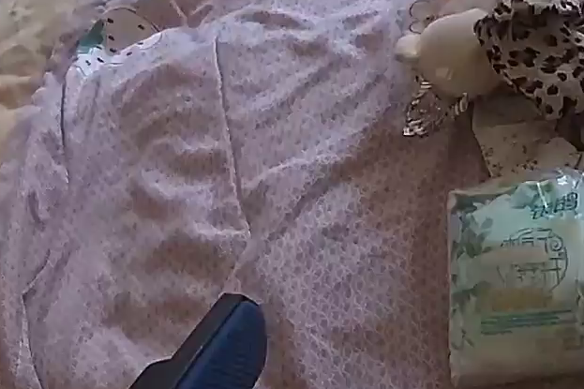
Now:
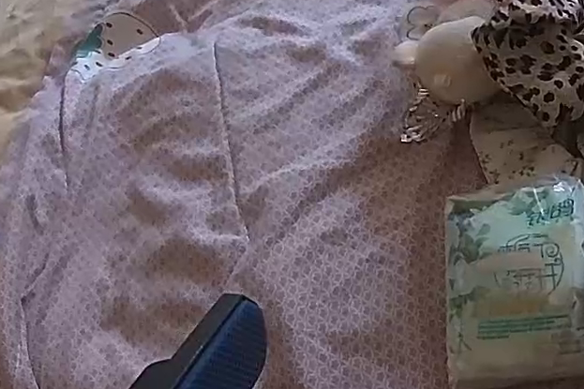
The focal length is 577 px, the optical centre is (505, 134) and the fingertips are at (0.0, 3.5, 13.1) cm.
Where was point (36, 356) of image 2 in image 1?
[37, 353]
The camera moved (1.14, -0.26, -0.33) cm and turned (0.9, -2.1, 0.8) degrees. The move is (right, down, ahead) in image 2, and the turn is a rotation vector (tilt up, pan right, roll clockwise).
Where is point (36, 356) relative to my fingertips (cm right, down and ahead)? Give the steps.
In image 1: (37, 353)
Lens distortion: too large to triangulate
Depth ≈ 18.6 cm
Right of the camera ≈ -21.8 cm
Down from the camera ≈ 10.3 cm
Offset = (right, down, depth) − fingertips = (-21.8, 10.3, 18.6) − (0.0, 3.5, 13.1) = (-21.8, 6.8, 5.5) cm
Between the fingers? no
